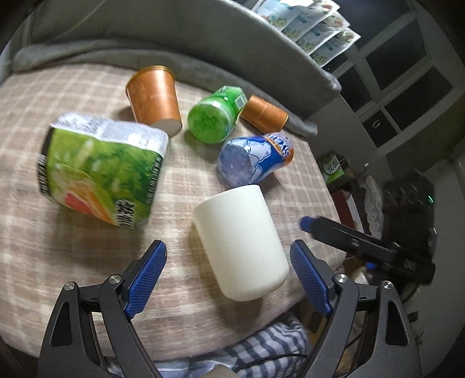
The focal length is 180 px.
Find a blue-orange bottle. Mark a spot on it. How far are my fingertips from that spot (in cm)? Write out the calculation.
Where the fingertips would meet: at (229, 240), depth ≈ 13.1 cm
Blue-orange bottle: at (254, 163), depth ≈ 20.7 cm
Forward = object depth - fingertip depth = 20.7 - 13.1 = 7.6 cm
Right of the fingertips ≈ 3.0 cm
Down from the fingertips ≈ -7.1 cm
Total distance = √(forward² + right² + down²) = √(7.6² + 3.0² + (-7.1)²) = 10.8 cm
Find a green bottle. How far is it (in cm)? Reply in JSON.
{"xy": [214, 119], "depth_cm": 22.2}
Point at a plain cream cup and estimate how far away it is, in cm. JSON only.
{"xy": [240, 241], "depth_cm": 13.7}
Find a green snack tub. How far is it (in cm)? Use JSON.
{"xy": [99, 169], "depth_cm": 8.8}
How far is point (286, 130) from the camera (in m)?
0.451
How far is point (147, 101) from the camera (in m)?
0.168
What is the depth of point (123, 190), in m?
0.096
